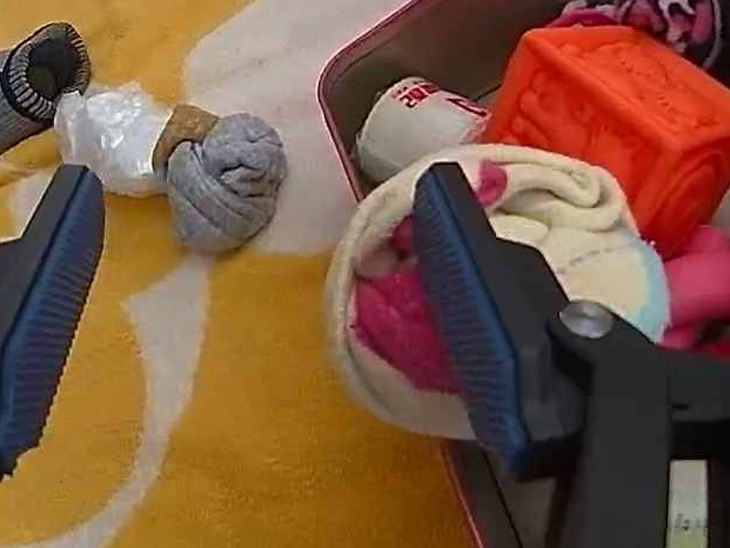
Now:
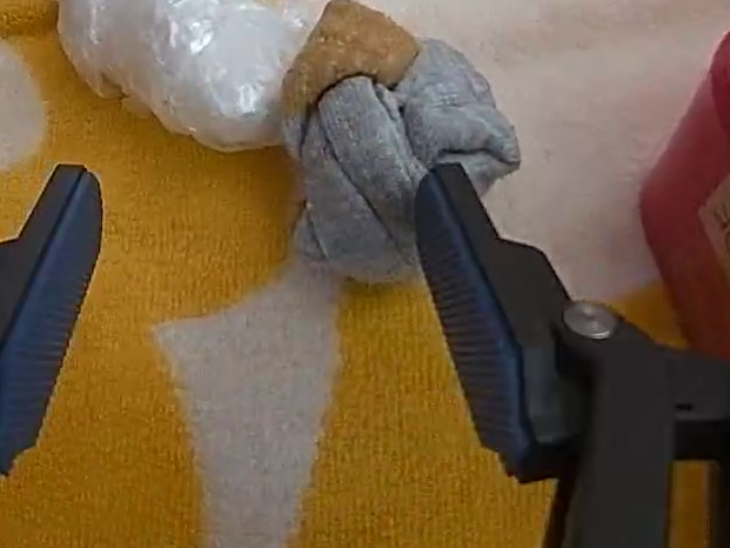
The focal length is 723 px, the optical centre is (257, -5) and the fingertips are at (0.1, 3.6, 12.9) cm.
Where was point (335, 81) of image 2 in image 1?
[173, 147]
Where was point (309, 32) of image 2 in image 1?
[166, 125]
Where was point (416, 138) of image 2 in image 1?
[207, 166]
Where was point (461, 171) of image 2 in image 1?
[229, 178]
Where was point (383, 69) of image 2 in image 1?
[195, 135]
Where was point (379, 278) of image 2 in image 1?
[217, 245]
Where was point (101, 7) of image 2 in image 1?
[73, 136]
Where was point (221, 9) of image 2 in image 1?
[130, 122]
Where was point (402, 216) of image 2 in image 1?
[210, 207]
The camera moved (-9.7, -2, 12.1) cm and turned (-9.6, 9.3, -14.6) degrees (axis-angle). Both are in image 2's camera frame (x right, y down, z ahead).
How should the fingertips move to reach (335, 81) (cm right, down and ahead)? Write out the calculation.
In image 1: (173, 147)
Lens distortion: small
Corrected for the turn = (173, 147) rotated by (9.6, -9.3, 14.6) degrees = (33, -14)
Shift in x = 33 − 335 = -302 px
Pixels from centre = 33 − 257 = -224 px
Depth = (focal length × move right − pixels from centre × move ahead) ÷ shift = (723 × (-9.7) − (-224) × 12.1) ÷ (-302) = (-7013.1 − (-2710.4)) ÷ (-302) = -4302.7 ÷ (-302) = 14.2 cm
Right of the camera = (x − centre x) × depth ÷ focal length = (335 − 257) × 14.2 ÷ 723 = 1.5 cm
Down from the camera = (y − centre y) × depth ÷ focal length = (81 − (-5)) × 14.2 ÷ 723 = 1.7 cm
Offset = (right, down, depth) − fingertips = (1.5, 1.7, 14.2) − (0.1, 3.6, 12.9) = (1.4, -1.9, 1.3) cm
Between the fingers? no
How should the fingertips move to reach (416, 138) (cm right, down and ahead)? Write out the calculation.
In image 1: (207, 166)
Lens distortion: small
Corrected for the turn = (207, 166) rotated by (9.6, -9.3, 14.6) degrees = (63, 13)
Shift in x = 63 − 416 = -353 px
Pixels from centre = 63 − 257 = -194 px
Depth = (focal length × move right − pixels from centre × move ahead) ÷ shift = (723 × (-9.7) − (-194) × 12.1) ÷ (-353) = (-7013.1 − (-2347.4)) ÷ (-353) = -4665.7 ÷ (-353) = 13.2 cm
Right of the camera = (x − centre x) × depth ÷ focal length = (416 − 257) × 13.2 ÷ 723 = 2.9 cm
Down from the camera = (y − centre y) × depth ÷ focal length = (138 − (-5)) × 13.2 ÷ 723 = 2.6 cm
Offset = (right, down, depth) − fingertips = (2.9, 2.6, 13.2) − (0.1, 3.6, 12.9) = (2.8, -1.0, 0.3) cm
Between the fingers? maybe
